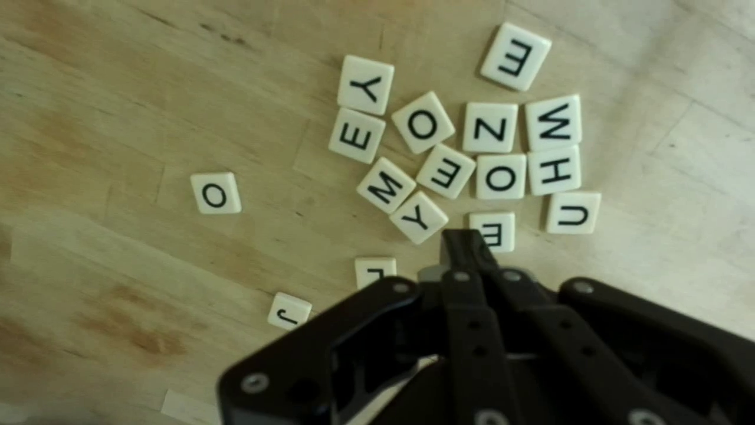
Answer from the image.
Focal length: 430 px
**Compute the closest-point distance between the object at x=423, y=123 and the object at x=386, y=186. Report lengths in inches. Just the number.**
0.4

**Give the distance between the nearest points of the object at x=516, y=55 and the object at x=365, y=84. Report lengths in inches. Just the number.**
1.3

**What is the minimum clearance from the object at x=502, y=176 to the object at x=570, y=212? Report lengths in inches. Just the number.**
0.5

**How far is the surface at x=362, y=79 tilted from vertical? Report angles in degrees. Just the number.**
89

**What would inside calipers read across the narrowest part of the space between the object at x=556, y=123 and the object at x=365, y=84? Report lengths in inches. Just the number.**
2.0

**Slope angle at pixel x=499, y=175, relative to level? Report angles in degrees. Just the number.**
2

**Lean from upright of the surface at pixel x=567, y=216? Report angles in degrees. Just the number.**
89

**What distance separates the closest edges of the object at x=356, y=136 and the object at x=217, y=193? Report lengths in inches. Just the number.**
1.8

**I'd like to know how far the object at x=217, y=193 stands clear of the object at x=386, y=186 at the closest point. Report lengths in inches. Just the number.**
2.1

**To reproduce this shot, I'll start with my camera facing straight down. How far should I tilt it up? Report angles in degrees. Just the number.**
27

